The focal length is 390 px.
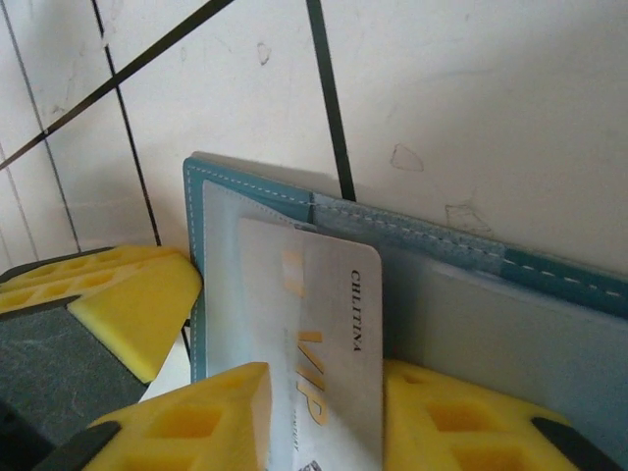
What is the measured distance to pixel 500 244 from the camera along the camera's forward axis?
71 mm

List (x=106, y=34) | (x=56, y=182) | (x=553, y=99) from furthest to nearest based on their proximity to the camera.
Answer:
1. (x=56, y=182)
2. (x=106, y=34)
3. (x=553, y=99)

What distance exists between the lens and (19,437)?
0.388 feet

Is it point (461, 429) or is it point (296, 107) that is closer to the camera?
point (461, 429)

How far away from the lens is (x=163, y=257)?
5.30 inches

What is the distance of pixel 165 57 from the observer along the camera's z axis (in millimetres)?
125

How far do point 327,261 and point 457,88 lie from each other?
0.042 metres

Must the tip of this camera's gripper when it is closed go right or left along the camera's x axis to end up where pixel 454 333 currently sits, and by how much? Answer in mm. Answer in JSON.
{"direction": "right", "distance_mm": 26}

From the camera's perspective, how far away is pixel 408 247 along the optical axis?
81 mm

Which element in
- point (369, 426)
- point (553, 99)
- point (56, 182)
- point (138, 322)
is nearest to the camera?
point (553, 99)

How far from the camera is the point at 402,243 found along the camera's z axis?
82 mm

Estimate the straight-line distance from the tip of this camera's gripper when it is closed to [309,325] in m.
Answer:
0.014

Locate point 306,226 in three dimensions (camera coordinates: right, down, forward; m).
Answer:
(-0.002, -0.003, 0.094)

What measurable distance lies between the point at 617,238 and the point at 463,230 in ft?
0.080

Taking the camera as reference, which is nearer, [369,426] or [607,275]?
[607,275]

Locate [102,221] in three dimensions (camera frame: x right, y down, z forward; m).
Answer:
(-0.106, -0.009, 0.193)

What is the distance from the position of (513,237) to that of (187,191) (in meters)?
0.101

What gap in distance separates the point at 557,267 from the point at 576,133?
0.022m

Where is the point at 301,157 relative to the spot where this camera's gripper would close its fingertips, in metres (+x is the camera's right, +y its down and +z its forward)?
(-0.005, -0.055, 0.005)

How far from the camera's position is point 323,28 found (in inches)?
3.34

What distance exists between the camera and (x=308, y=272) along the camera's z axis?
0.090 meters

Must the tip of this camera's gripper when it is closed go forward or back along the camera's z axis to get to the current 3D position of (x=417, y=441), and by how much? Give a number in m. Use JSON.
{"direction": "back", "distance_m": 0.033}

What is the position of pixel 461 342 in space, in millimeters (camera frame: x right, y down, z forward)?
(30, 21, 77)

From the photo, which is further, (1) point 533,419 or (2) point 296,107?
(2) point 296,107

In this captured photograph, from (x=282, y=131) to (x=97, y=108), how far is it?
0.110 metres

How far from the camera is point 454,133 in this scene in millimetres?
73
